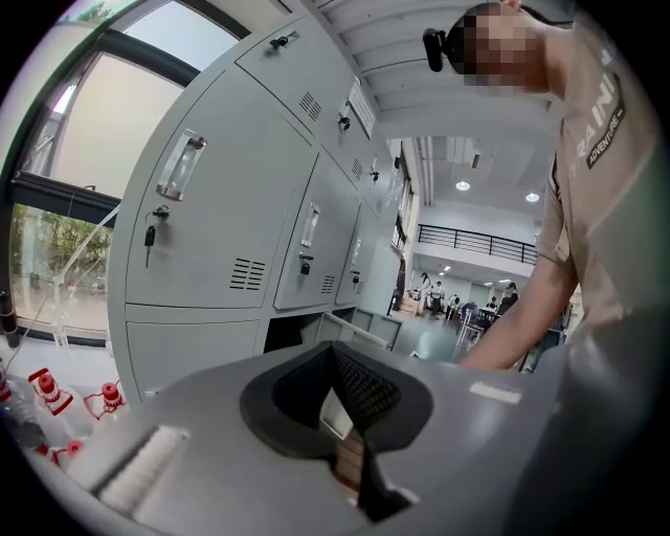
What's the camera depth reading for the surface at [237, 174]? Give it in cm. Format: JSON
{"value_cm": 22.5}
Estimate depth: the surface at [461, 282]. Give it in cm. Format: JSON
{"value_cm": 389.8}
Say which is nearer to the lens: the surface at [363, 219] or the surface at [439, 156]. Format: JSON
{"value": "surface at [363, 219]"}
